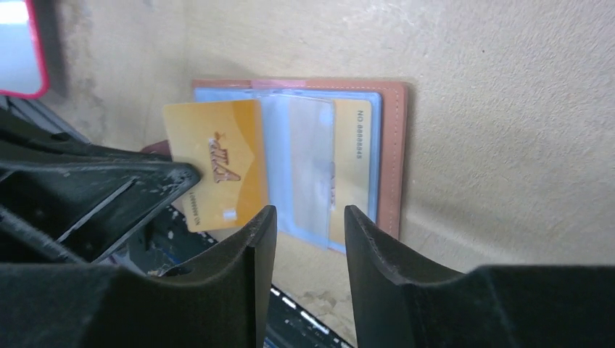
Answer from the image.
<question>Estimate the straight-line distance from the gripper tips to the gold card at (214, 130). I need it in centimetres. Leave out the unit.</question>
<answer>7.8</answer>
